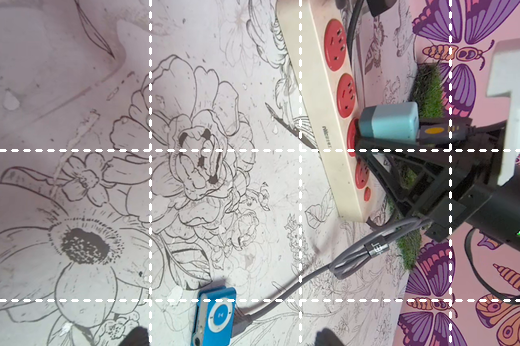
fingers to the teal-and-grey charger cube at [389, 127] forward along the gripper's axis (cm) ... 19
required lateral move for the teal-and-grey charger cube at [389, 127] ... right
